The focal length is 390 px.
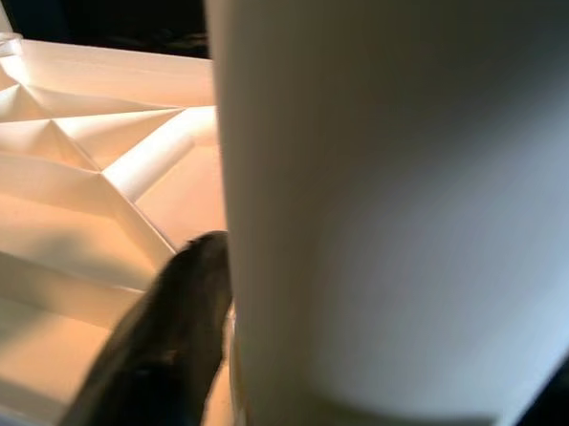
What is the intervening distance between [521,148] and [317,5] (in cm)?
2.9

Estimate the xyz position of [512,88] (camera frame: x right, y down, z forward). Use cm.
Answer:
(2.5, -1.4, 4.2)

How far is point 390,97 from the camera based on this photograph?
4.4cm

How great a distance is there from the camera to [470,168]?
4.6 cm

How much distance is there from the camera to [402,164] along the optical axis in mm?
47

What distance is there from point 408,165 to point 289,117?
16mm

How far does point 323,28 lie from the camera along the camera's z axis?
0.144ft

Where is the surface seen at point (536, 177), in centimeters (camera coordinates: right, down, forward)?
(3.1, -0.4, 4.6)

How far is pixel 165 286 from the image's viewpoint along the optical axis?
0.07 meters

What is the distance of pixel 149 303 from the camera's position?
2.59 inches

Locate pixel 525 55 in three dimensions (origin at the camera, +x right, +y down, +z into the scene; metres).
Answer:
(0.026, -0.017, 0.041)

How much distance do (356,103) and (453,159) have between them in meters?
0.01

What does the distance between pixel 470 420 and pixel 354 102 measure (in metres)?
0.05

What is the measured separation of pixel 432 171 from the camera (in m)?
0.05

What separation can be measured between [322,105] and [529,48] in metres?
0.02

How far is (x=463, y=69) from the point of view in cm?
4.2

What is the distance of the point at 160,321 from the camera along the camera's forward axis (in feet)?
0.21
